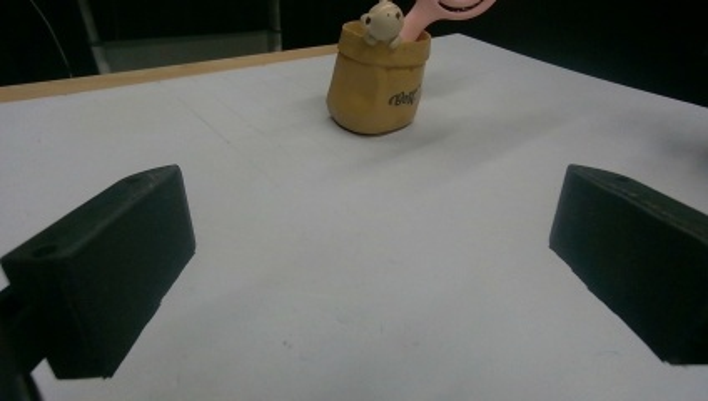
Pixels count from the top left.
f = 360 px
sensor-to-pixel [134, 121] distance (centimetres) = 29.5
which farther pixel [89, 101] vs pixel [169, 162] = pixel [89, 101]
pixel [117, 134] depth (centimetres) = 27.5
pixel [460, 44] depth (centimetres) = 62.1
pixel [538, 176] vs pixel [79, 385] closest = pixel [79, 385]
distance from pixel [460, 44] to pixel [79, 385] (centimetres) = 66.1
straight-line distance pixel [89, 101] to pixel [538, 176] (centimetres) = 38.7
